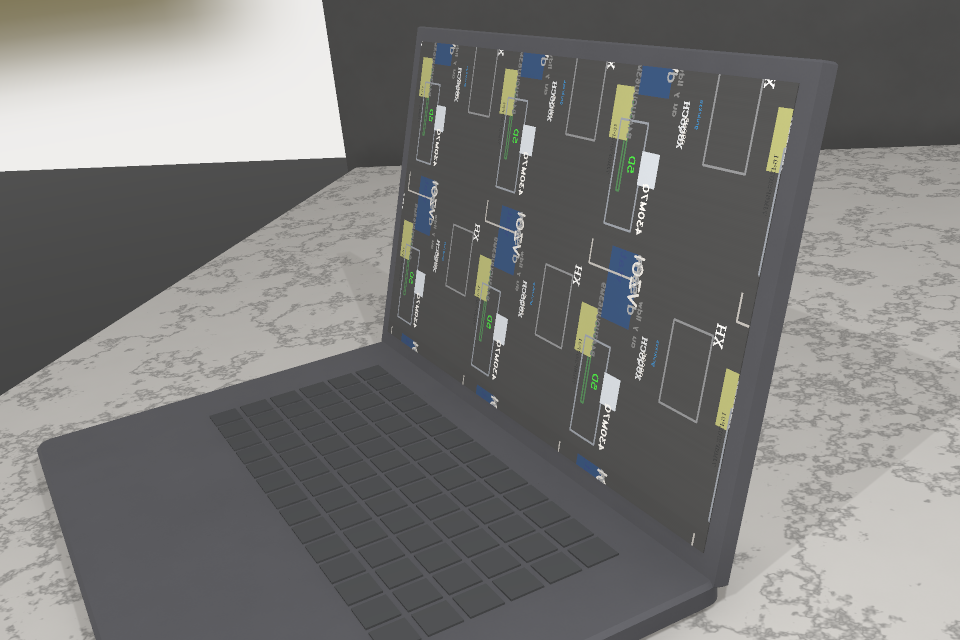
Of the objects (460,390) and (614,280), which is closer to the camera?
(614,280)

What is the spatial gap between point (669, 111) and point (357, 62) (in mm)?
852

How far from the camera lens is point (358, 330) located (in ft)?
2.502

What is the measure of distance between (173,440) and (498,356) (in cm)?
19.5

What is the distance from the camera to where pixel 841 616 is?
413 millimetres

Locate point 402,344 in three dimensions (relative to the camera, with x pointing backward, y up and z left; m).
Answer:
(-0.678, -0.016, 0.051)

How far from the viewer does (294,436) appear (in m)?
0.582

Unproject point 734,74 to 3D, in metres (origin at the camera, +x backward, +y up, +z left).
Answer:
(-0.411, 0.098, -0.101)

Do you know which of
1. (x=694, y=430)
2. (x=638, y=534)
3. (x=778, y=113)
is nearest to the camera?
(x=778, y=113)

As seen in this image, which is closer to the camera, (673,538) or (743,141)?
(743,141)

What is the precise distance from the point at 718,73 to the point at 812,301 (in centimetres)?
34.5

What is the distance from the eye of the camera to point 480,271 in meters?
0.587

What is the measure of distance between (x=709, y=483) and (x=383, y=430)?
214 mm

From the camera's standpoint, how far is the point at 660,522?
1.477 ft

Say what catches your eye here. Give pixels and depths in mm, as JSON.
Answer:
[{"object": "laptop", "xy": [493, 374], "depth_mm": 575}]

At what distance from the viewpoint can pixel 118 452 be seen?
23.19 inches

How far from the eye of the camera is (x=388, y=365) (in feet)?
2.183

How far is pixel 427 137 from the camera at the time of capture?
645 mm
